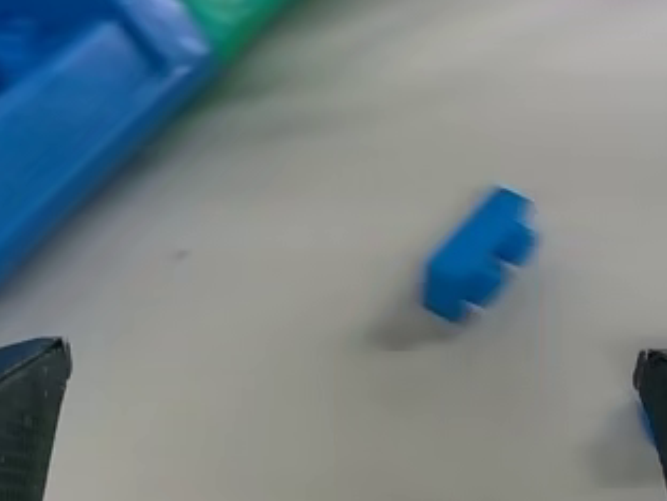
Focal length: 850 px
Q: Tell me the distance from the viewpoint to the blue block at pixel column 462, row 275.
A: approx. 18.8 cm
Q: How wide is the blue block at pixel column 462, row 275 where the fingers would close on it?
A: approx. 1.6 cm
